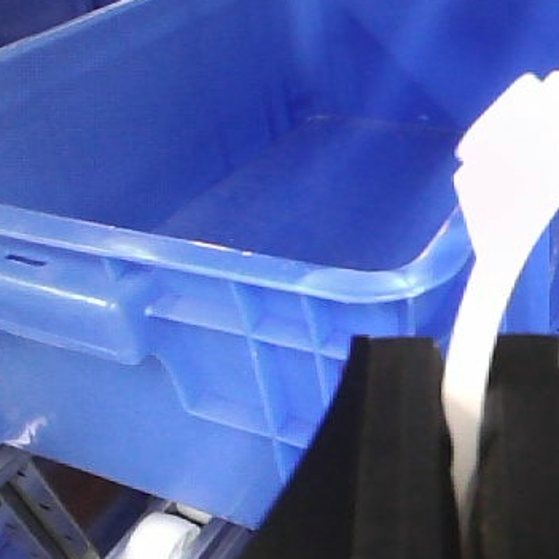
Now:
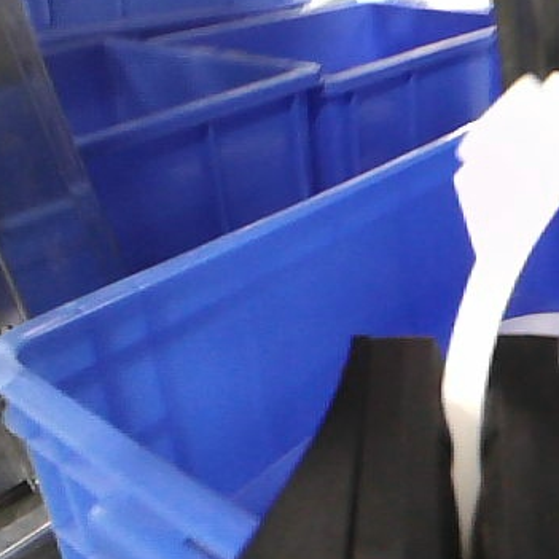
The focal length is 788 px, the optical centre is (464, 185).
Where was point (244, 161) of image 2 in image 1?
[18, 7]
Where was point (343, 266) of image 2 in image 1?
[138, 80]
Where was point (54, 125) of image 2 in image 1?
out of view
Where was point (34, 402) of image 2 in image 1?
out of view
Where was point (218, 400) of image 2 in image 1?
[26, 207]
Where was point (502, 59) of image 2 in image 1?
out of view
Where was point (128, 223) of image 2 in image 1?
out of view
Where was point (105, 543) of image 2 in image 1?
out of view
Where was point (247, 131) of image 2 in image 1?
out of view
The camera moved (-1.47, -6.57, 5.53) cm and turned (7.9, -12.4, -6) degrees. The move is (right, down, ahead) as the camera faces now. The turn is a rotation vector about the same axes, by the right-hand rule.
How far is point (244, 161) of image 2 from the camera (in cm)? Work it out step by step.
Same point in image 1: (18, 7)
Lens distortion: small
Corrected for the turn = (18, 7) rotated by (-7.9, 12.4, 6) degrees = (241, 97)
Disparity in y = 97 - 161 = -64 px
Pixels from centre = 97 - 185 = -88 px
Depth = (focal length * move down - pixels from centre * move ahead) / disparity = (788 * (-6.57) - (-88) * 5.53) / (-64) = (-5177.16 - (-486.64)) / (-64) = -4690.52 / (-64) = 73.3 cm
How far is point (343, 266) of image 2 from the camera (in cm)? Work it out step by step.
Same point in image 1: (138, 80)
Lens distortion: small
Corrected for the turn = (138, 80) rotated by (-7.9, 12.4, 6) degrees = (332, 170)
Disparity in y = 170 - 266 = -96 px
Pixels from centre = 170 - 185 = -15 px
Depth = (focal length * move down - pixels from centre * move ahead) / disparity = (788 * (-6.57) - (-15) * 5.53) / (-96) = (-5177.16 - (-82.95)) / (-96) = -5094.21 / (-96) = 53.1 cm
